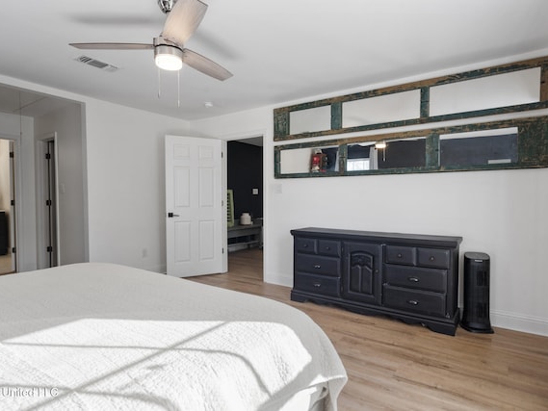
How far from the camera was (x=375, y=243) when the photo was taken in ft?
9.66

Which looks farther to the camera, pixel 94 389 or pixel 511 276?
pixel 511 276

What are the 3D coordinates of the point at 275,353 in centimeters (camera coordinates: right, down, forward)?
(1, 52, 108)

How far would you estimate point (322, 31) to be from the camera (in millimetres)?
2327

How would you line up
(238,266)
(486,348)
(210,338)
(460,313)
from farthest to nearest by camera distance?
1. (238,266)
2. (460,313)
3. (486,348)
4. (210,338)

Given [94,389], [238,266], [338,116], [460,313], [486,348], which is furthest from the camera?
[238,266]

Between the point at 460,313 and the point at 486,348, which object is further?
the point at 460,313

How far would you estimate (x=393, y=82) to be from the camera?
3250 millimetres

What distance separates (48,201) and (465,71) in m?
5.82

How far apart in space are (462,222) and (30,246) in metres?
5.96

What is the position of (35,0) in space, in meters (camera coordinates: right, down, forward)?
(-1.51, -1.30, 2.01)

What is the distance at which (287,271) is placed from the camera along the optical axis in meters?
4.10

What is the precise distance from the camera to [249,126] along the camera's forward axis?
441 cm

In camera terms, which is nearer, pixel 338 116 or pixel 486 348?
pixel 486 348

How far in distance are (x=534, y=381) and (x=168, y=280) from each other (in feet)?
7.72

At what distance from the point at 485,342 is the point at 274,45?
2.96 m

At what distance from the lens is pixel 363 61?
2.81 m

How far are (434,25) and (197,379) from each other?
2.63 metres

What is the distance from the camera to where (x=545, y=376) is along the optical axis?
6.49 feet

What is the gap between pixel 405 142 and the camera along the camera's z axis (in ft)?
10.4

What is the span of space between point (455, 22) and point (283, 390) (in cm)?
256

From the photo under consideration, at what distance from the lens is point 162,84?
3.41 m

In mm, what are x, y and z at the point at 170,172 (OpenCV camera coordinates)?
(-1450, -462, 4420)
